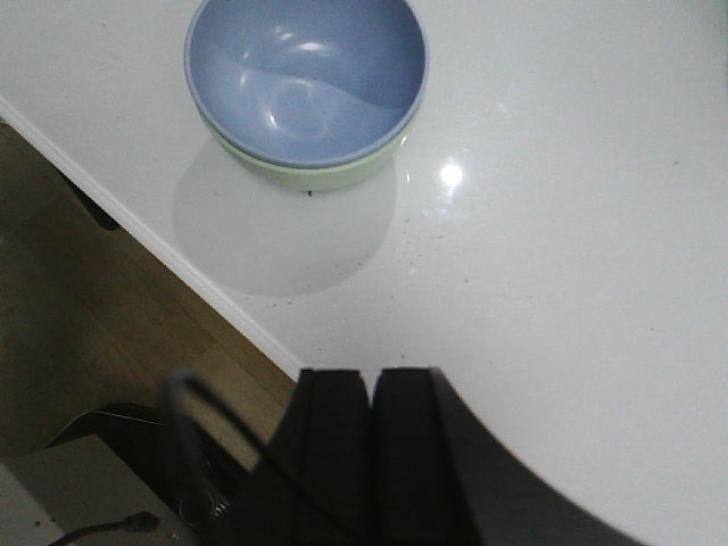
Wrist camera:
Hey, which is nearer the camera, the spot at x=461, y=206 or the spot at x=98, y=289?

the spot at x=461, y=206

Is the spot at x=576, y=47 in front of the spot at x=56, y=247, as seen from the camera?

yes

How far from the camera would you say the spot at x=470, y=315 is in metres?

~0.330 m

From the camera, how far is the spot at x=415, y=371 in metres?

~0.113 m

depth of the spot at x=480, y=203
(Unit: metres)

~0.359 m

